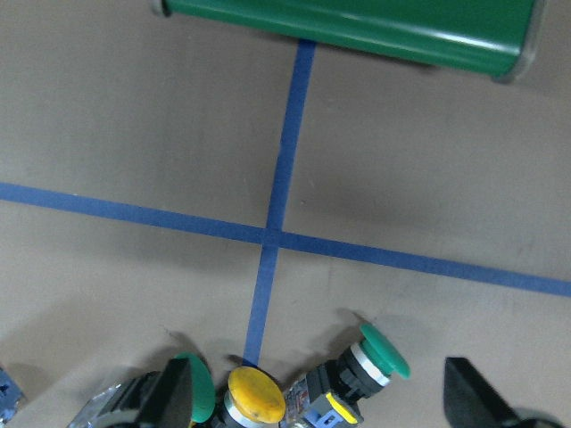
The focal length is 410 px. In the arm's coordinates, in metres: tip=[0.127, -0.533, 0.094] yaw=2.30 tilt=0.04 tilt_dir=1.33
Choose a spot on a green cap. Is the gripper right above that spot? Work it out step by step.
Green cap: at (386, 350)
Going straight down, the gripper lands at: (304, 287)
Error right in the picture ≈ 0.043 m
Error up in the picture ≈ -0.028 m
Picture right, in the arm's axes = (cos(yaw), sin(yaw)) = (cos(2.30), sin(2.30)) = (-0.666, 0.746)
Picture up, in the arm's axes = (-sin(yaw), cos(yaw)) = (-0.746, -0.666)
Move = error right × picture right + error up × picture up = 0.043 × (-0.666, 0.746) + (-0.028) × (-0.746, -0.666) = (-0.008, 0.051) m
Target = tip + move = (0.127, -0.533) + (-0.008, 0.051) = (0.119, -0.482) m
Distance to move = √((-0.008)² + 0.051²) = 0.052 m
Lined up (within 0.02 m)? 0.052 ≥ 0.02, so no
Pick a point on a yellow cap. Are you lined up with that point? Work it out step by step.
Yellow cap: at (255, 396)
Going straight down, the gripper lands at: (304, 287)
Error right in the picture ≈ -0.030 m
Error up in the picture ≈ -0.054 m
Picture right, in the arm's axes = (cos(yaw), sin(yaw)) = (cos(2.30), sin(2.30)) = (-0.666, 0.746)
Picture up, in the arm's axes = (-sin(yaw), cos(yaw)) = (-0.746, -0.666)
Move = error right × picture right + error up × picture up = -0.030 × (-0.666, 0.746) + (-0.054) × (-0.746, -0.666) = (0.060, 0.014) m
Target = tip + move = (0.127, -0.533) + (0.060, 0.014) = (0.187, -0.519) m
Distance to move = √(0.060² + 0.014²) = 0.062 m
Lined up (within 0.02 m)? 0.062 ≥ 0.02, so no
